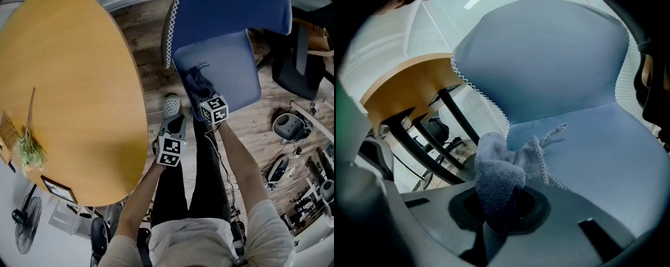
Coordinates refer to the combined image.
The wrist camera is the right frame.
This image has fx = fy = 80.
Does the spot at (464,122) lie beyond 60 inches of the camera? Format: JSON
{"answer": false}
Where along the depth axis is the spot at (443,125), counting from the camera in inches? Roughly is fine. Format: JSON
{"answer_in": 41}
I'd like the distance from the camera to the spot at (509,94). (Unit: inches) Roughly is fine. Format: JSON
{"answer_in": 7}
